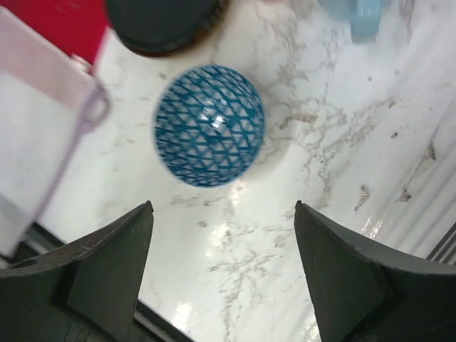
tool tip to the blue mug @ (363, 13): 199 millimetres
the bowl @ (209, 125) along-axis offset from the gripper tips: 158 millimetres
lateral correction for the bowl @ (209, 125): 16 millimetres left
